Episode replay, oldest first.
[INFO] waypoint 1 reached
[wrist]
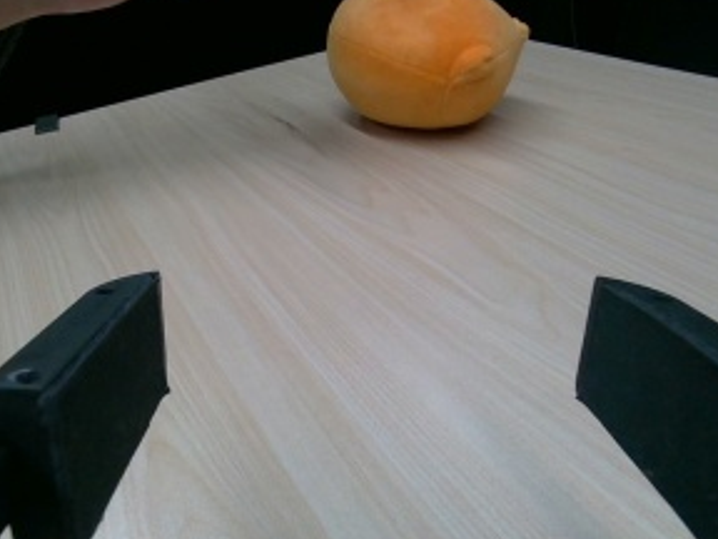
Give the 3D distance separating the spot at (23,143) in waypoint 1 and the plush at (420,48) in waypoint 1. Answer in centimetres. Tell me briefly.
Close to 35.3 centimetres.

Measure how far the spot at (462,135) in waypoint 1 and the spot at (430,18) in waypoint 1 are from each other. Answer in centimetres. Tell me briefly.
I get 9.3 centimetres.

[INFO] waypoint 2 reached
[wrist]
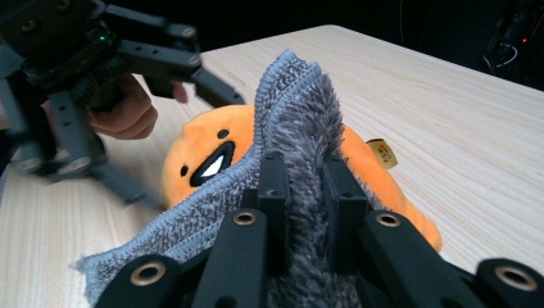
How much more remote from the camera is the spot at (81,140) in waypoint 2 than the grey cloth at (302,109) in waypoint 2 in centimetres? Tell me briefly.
The gap is 5.0 centimetres.

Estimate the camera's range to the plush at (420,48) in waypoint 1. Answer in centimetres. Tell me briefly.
It's 36.0 centimetres away.

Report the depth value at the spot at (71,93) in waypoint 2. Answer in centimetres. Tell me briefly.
Close to 15.5 centimetres.

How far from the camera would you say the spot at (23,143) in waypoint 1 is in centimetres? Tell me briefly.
Roughly 45.6 centimetres from the viewpoint.

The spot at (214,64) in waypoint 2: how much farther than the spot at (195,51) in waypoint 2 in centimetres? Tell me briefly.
Close to 30.0 centimetres.

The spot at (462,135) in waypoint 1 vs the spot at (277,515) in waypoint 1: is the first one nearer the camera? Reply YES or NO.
NO

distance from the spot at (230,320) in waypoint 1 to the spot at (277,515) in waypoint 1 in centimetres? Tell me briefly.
Looks like 10.3 centimetres.

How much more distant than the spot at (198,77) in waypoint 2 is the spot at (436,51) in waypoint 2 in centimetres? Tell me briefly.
By about 118.9 centimetres.

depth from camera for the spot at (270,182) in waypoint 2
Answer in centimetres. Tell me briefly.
That's 7.7 centimetres.

